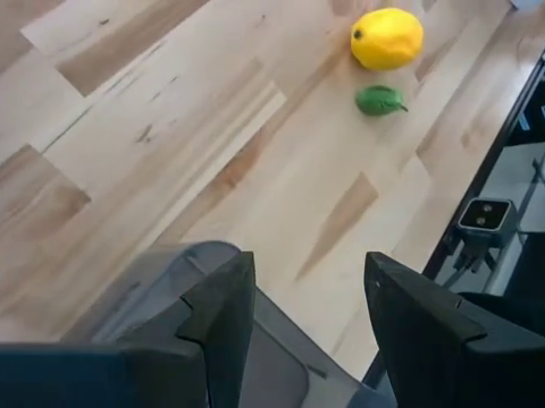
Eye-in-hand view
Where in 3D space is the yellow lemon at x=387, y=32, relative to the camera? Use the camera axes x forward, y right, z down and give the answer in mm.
(292, 86, -140)
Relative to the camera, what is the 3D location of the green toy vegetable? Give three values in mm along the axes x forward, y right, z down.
(320, 88, -92)
